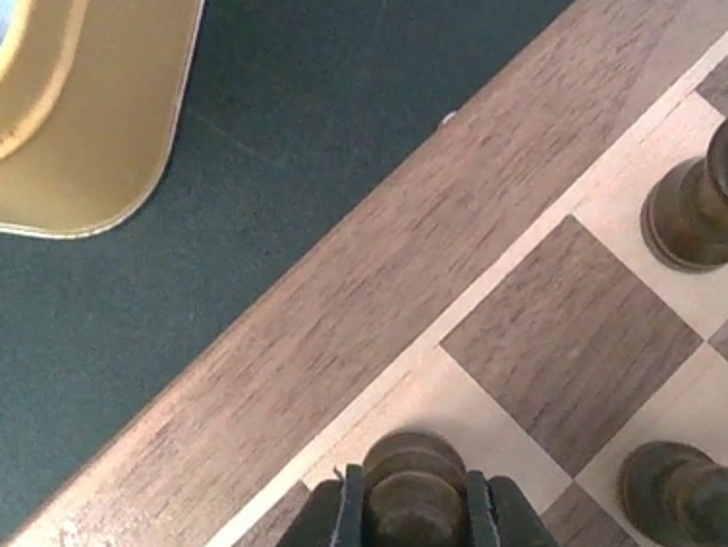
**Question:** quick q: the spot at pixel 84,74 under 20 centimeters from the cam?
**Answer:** Yes

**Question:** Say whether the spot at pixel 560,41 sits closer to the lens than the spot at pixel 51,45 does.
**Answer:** No

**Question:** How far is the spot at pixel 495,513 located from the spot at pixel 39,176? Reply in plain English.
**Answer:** roughly 9 centimeters

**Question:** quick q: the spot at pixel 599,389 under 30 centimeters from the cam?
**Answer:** Yes

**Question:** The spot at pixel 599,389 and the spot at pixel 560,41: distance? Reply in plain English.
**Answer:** Just about 6 centimeters.

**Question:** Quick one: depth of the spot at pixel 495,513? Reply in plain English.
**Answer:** Looks like 8 centimeters.

